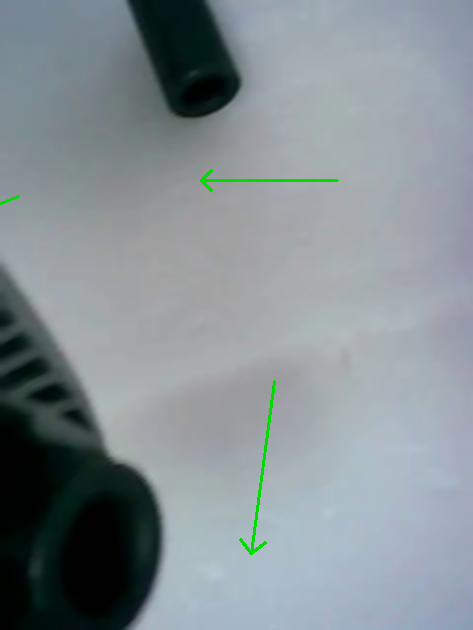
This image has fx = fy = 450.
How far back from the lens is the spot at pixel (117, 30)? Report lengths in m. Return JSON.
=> {"result_m": 0.194}
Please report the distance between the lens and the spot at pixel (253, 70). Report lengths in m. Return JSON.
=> {"result_m": 0.198}
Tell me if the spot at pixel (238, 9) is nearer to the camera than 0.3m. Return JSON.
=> {"result": true}
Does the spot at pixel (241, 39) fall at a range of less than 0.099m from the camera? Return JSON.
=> {"result": false}
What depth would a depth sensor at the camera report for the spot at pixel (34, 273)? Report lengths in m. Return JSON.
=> {"result_m": 0.212}
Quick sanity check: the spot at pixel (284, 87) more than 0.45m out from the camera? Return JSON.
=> {"result": false}
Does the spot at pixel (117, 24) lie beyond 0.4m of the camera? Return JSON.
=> {"result": false}
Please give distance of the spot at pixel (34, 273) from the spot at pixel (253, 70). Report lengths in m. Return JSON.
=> {"result_m": 0.136}
